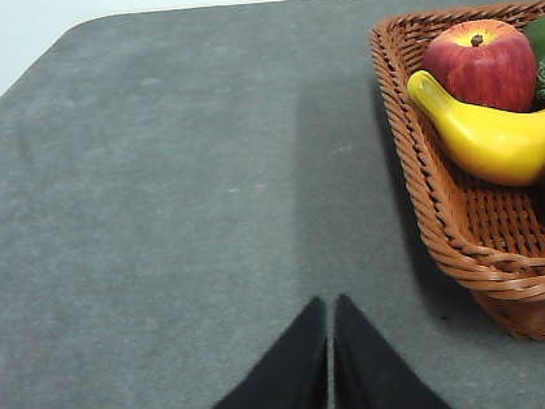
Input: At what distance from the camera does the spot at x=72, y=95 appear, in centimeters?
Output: 53.5 cm
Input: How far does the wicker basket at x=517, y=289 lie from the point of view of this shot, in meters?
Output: 0.201 m
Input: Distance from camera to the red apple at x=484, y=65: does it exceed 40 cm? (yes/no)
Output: No
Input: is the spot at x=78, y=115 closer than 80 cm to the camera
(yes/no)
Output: Yes
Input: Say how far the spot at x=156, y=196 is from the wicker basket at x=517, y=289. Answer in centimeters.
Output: 24.7 cm
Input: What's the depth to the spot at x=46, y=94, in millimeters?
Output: 545 mm
